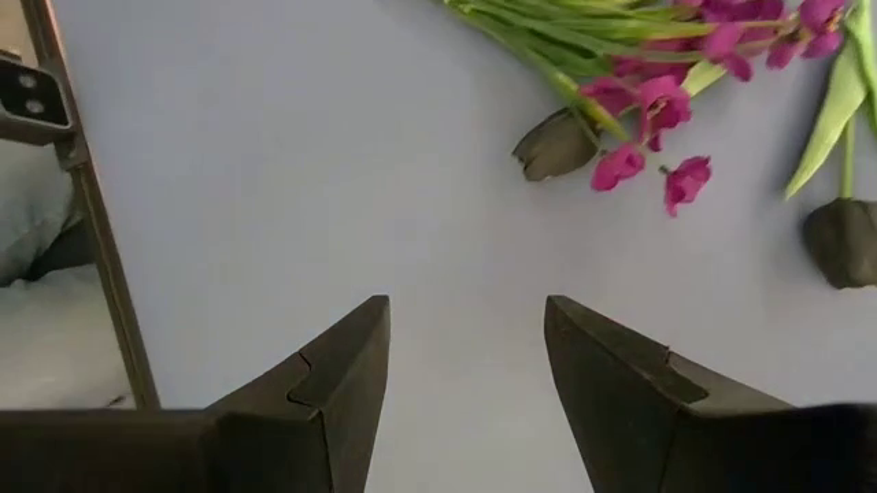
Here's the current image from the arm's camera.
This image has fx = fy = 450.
Seen from the wrist camera, the long green leaf at pixel (844, 96) is offset from the fingertips by 195 mm right.
The alignment correction needed for the thin green flower stem at pixel (847, 170) in the gripper's own frame is 204 mm right and 10 mm up.
The dark bud at pixel (842, 223) lies roughly 220 mm from the fingertips.
Only counting the approach direction, the long green leaf at pixel (844, 96) is forward of the fingertip plane by 138 mm.
